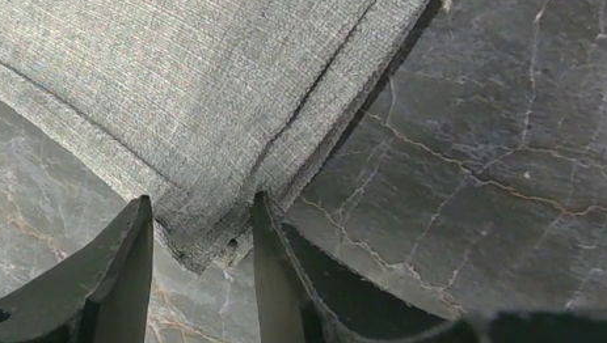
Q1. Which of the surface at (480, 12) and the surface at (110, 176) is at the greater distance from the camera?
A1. The surface at (110, 176) sits farther back.

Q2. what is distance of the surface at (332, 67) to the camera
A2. The surface at (332, 67) sits about 0.141 m away.

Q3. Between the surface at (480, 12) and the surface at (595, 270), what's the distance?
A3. About 0.065 m.

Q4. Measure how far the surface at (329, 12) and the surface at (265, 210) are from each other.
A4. Somewhere around 0.050 m.

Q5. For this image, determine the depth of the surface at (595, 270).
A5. Close to 0.144 m.

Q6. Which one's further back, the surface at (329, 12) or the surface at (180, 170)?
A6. The surface at (180, 170), by depth.

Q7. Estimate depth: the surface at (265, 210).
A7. The depth is 0.133 m.

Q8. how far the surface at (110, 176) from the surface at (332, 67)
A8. 0.075 m

